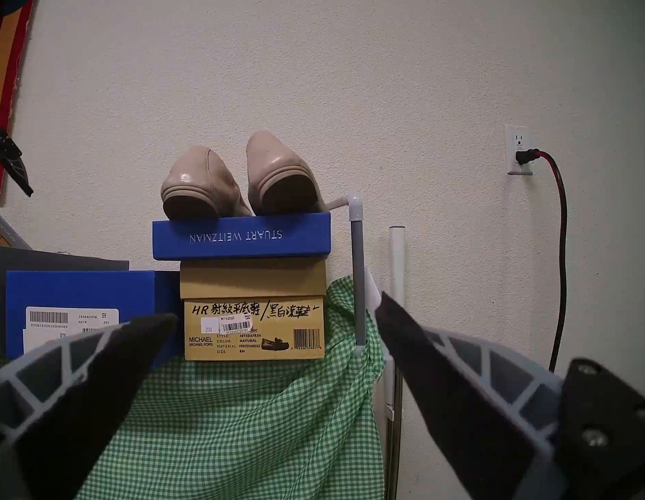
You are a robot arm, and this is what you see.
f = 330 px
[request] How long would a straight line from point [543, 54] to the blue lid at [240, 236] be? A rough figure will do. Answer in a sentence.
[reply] A string stretched from point [543, 54] to the blue lid at [240, 236] would measure 90 centimeters.
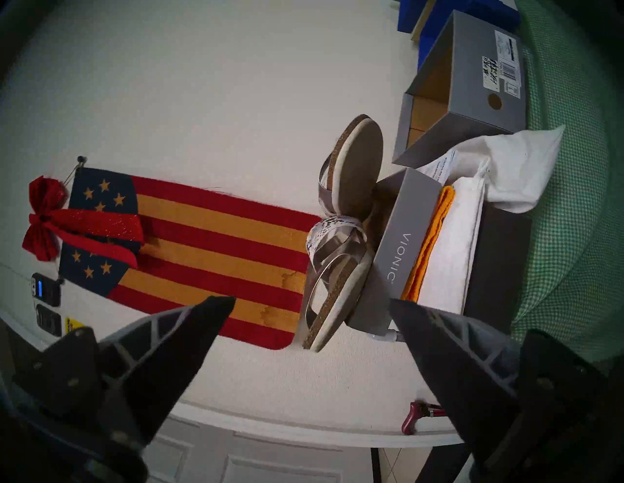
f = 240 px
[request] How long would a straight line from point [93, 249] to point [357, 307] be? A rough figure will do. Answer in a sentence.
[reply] A string stretched from point [93, 249] to point [357, 307] would measure 67 centimeters.
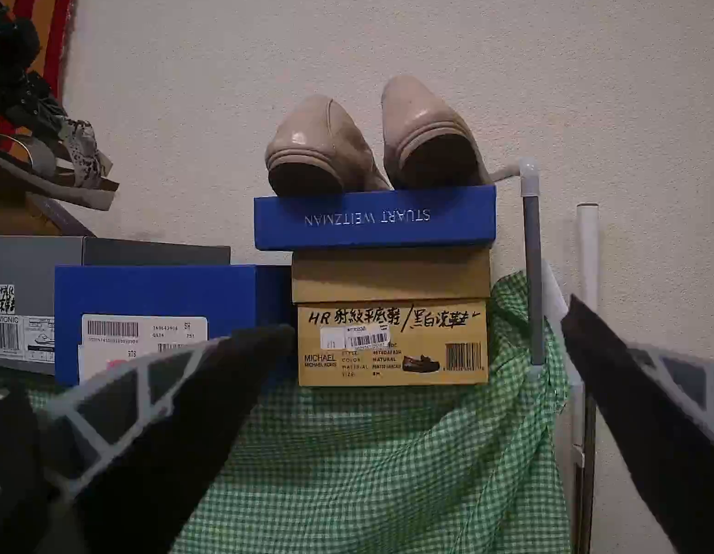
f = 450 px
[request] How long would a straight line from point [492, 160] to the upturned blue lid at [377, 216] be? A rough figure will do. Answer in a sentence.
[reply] A string stretched from point [492, 160] to the upturned blue lid at [377, 216] would measure 40 centimeters.
